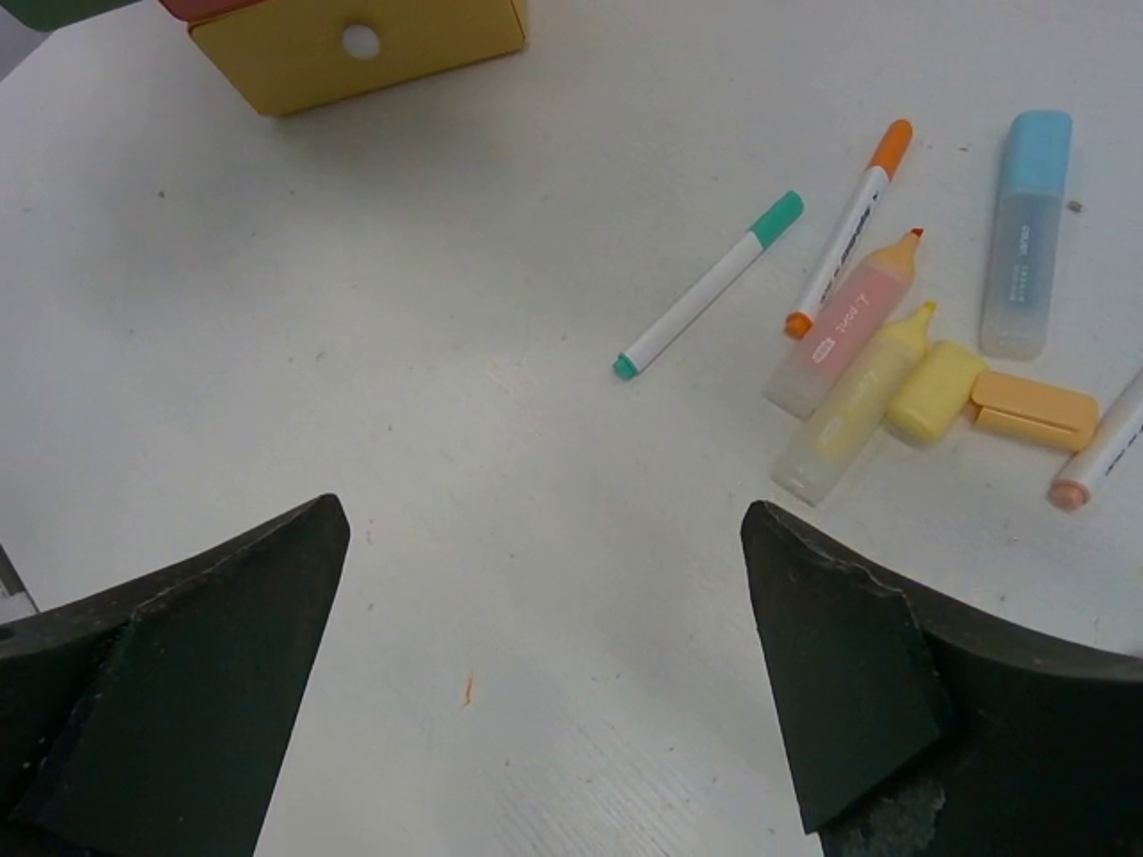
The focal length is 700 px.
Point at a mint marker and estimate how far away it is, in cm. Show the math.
Position in the image: (783, 213)
Opposite edges: (618, 375), (800, 198)
Size in the image = √((800 − 618)² + (375 − 198)²) = 254 px
Physical size ≈ 12.3 cm
Distance from the camera = focal length × physical size ÷ size in the image = 700 × 12.3 ÷ 254 = 33.9 cm
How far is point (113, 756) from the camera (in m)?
0.076
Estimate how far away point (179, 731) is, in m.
0.089
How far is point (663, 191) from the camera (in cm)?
36.6
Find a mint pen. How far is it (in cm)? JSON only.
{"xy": [1029, 204], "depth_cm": 29.7}
